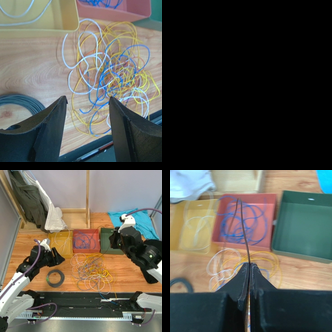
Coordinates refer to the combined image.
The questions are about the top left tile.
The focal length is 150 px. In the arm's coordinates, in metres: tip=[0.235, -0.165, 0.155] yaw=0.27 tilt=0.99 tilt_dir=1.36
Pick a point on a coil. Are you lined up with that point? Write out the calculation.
Coil: at (6, 101)
Spot straight below the gripper: (42, 89)
Error right in the picture ≈ -0.060 m
Error up in the picture ≈ -0.015 m
Picture right, in the arm's axes = (cos(yaw), sin(yaw)) = (cos(0.27), sin(0.27)) = (0.964, 0.267)
Picture up, in the arm's axes = (-sin(yaw), cos(yaw)) = (-0.267, 0.964)
Move = error right * picture right + error up * picture up = -0.060 * (0.964, 0.267) + (-0.015) * (-0.267, 0.964) = (-0.054, -0.030) m
Target = tip + move = (0.235, -0.165) + (-0.054, -0.030) = (0.181, -0.195) m
Length of the move = sqrt((-0.054)^2 + (-0.030)^2) = 0.062 m
Lined up (within 0.02 m)? 0.062 >= 0.02, so no
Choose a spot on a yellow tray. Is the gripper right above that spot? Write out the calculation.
Yellow tray: at (70, 20)
Spot straight below the gripper: (42, 89)
Error right in the picture ≈ 0.036 m
Error up in the picture ≈ 0.123 m
Picture right, in the arm's axes = (cos(yaw), sin(yaw)) = (cos(0.27), sin(0.27)) = (0.964, 0.267)
Picture up, in the arm's axes = (-sin(yaw), cos(yaw)) = (-0.267, 0.964)
Move = error right * picture right + error up * picture up = 0.036 * (0.964, 0.267) + 0.123 * (-0.267, 0.964) = (0.002, 0.128) m
Target = tip + move = (0.235, -0.165) + (0.002, 0.128) = (0.237, -0.037) m
Length of the move = sqrt(0.002^2 + 0.128^2) = 0.128 m
Lined up (within 0.02 m)? 0.128 >= 0.02, so no
